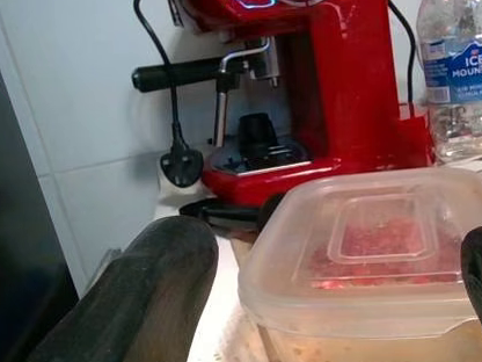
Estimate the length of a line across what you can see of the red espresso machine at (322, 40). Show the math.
Actual span ≈ 19.3 cm
Opposite edges: (209, 68), (388, 24)
Apparent span = √((388 - 209)² + (68 - 24)²) = 184 px
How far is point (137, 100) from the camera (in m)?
0.63
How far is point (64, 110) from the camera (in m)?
0.62
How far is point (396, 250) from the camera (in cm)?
23.8
